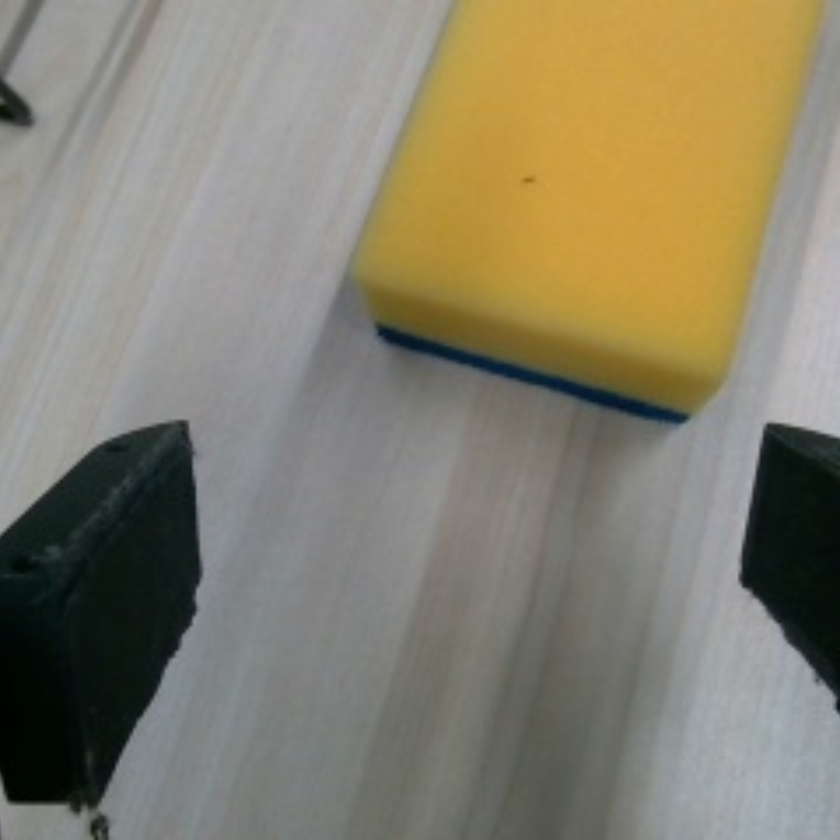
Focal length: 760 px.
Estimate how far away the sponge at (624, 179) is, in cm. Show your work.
Real size ~ 6.7 cm
Endpoints: (408, 122), (763, 216)
Size in the image = sqrt((763 - 408)**2 + (216 - 122)**2) = 367 px
Depth = focal length * real size / size in the image = 760 * 6.7 / 367 = 13.9 cm
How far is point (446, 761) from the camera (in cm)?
14.9
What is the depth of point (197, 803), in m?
0.152
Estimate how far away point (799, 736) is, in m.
0.143
